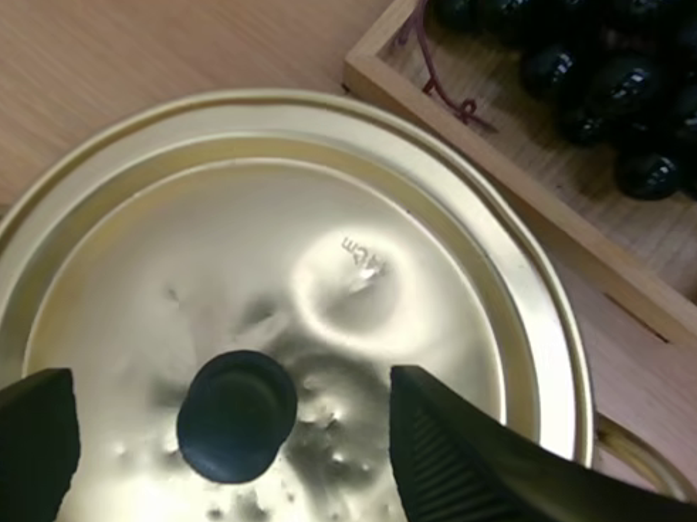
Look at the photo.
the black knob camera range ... 0.12m
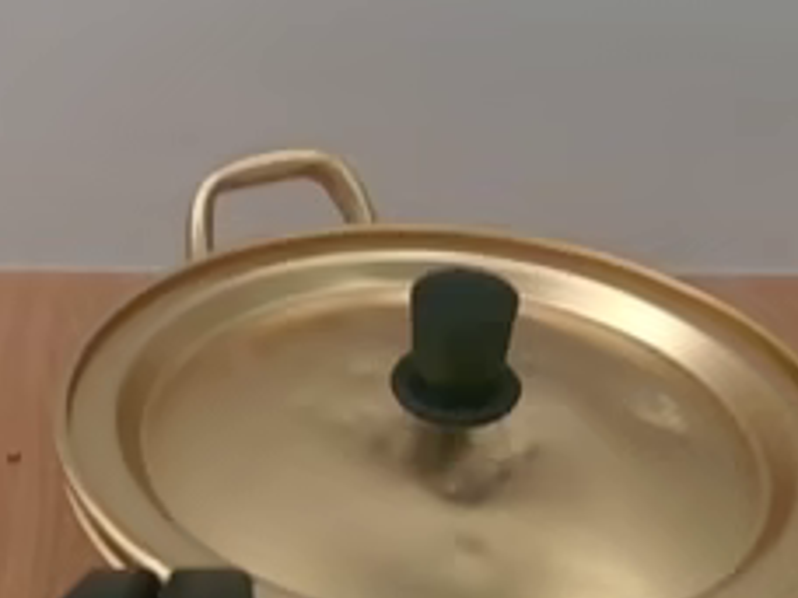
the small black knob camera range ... 0.28m
